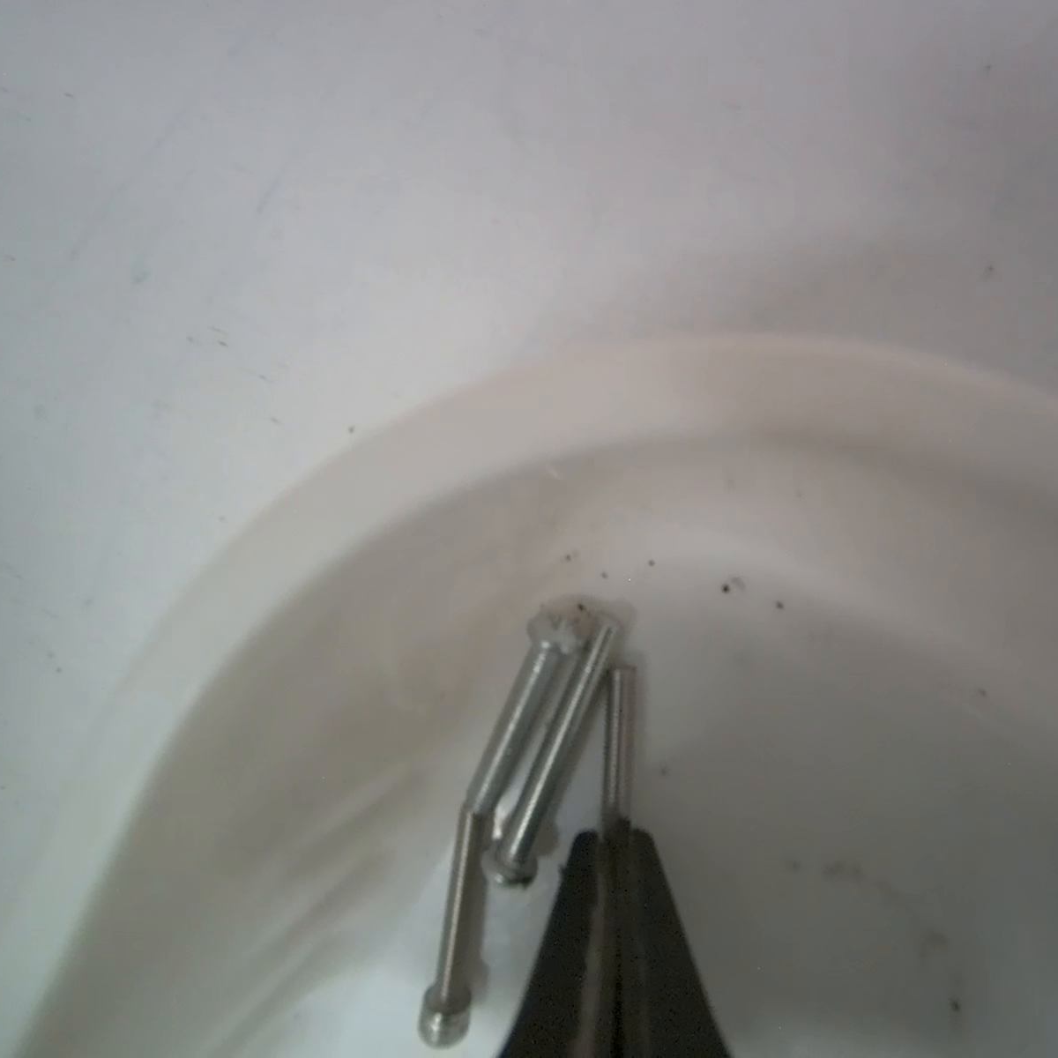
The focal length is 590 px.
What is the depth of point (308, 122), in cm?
10.8
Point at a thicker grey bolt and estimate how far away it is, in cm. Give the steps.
Location: (510, 861)
Opposite edges: (501, 884), (619, 630)
Span in pixels = sqrt((619 - 501)^2 + (884 - 630)^2) = 280 px
Real span ≈ 4.4 cm
Depth = focal length * real span / span in pixels = 590 * 4.4 / 280 = 9.3 cm
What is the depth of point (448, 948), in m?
0.099
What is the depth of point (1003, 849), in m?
0.091
